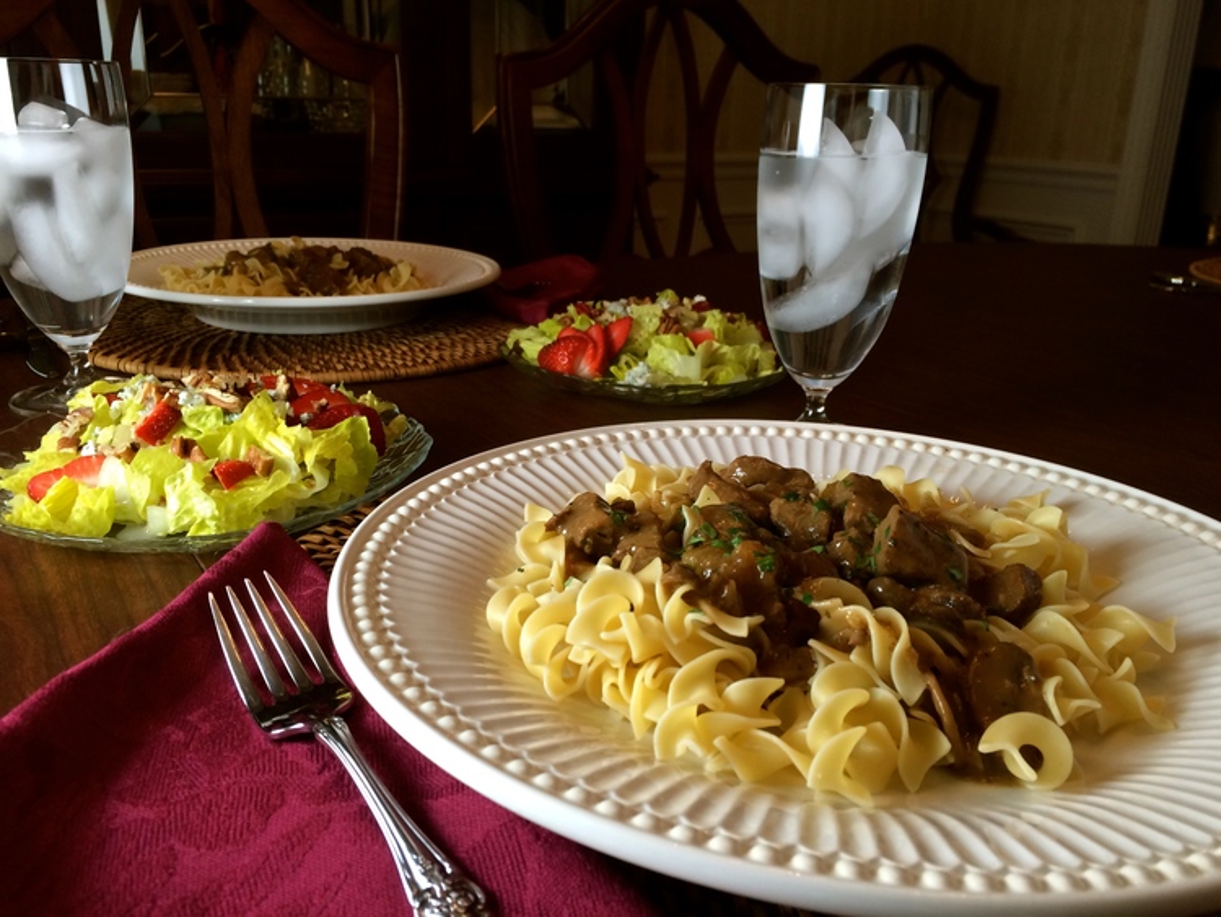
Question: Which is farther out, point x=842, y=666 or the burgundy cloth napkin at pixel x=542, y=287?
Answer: burgundy cloth napkin at pixel x=542, y=287

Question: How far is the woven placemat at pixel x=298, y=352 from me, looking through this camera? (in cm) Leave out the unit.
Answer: 103.9

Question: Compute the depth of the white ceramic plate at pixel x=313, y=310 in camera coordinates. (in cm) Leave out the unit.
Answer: 105.2

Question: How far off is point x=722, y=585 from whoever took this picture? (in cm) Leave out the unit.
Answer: 66.5

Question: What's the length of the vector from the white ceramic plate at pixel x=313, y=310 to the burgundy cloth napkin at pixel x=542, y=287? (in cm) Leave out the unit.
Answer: 20.9

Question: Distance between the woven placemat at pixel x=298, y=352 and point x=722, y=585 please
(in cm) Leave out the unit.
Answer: 47.8

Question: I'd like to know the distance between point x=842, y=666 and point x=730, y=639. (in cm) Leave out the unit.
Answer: 5.2

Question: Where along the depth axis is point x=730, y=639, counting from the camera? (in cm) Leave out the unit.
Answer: 66.2

